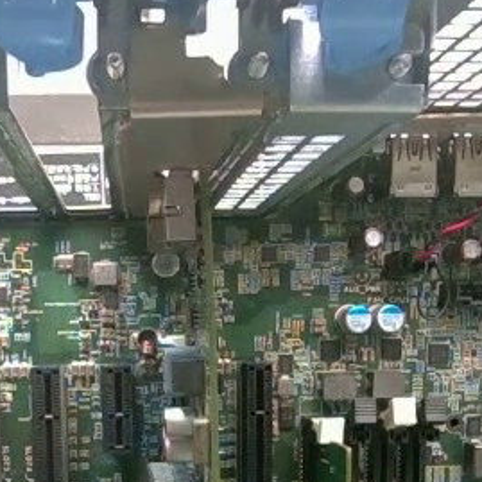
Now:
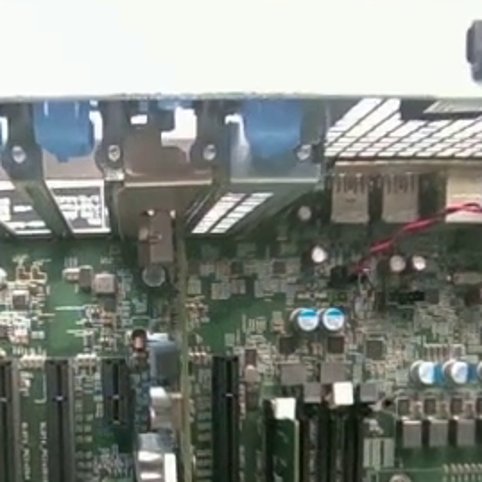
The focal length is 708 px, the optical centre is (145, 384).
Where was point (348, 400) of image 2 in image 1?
[410, 420]
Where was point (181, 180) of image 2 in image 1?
[216, 108]
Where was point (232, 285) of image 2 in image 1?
[262, 276]
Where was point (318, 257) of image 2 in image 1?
[372, 240]
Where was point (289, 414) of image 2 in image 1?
[336, 438]
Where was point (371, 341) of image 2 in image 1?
[435, 345]
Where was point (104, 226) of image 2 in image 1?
[105, 202]
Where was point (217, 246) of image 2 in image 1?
[245, 227]
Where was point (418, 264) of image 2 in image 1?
out of view
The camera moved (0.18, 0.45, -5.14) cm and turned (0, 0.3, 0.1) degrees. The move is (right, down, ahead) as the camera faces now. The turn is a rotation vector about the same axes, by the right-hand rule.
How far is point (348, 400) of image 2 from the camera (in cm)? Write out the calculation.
Same point in image 1: (410, 420)
Lens distortion: small
Without the rotation = (410, 420) rotated by (0, -0.3, -0.1) degrees = (406, 419)
Disparity in x = 406 − 348 = 58 px
Pixels from centre = 406 − 145 = 261 px
Depth = (focal length × move right − pixels from centre × move ahead) ÷ disparity = (708 × 0.18 − 261 × (-5.14)) ÷ 58 = (127.44 − (-1341.54)) ÷ 58 = 1468.98 ÷ 58 = 25.3 cm
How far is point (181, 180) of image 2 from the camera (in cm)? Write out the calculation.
Same point in image 1: (216, 108)
Lens distortion: small
Without the rotation = (216, 108) rotated by (0, -0.3, -0.1) degrees = (212, 108)
Disparity in y = 108 − 180 = -72 px
Pixels from centre = 108 − 384 = -276 px
Depth = (focal length × move down − pixels from centre × move ahead) ÷ disparity = (708 × 0.45 − (-276) × (-5.14)) ÷ (-72) = (318.6 − 1418.64) ÷ (-72) = -1100.04 ÷ (-72) = 15.3 cm
